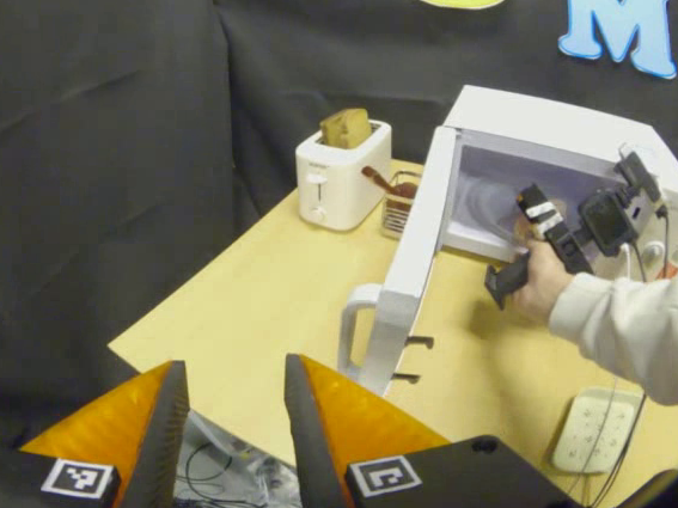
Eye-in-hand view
How far are the desk at (256,314) and the small basket at (399,207) from each other (mm)?

339 mm

Please tell me the depth of the desk at (256,314) as seen from the camera. (in mm)

582 mm

Where along the depth axis is the small basket at (399,207), counting from the camera (mm)?

706 mm

Work out how far the surface at (109,127) is from the camera's viewpoint. (in mm)

687 mm

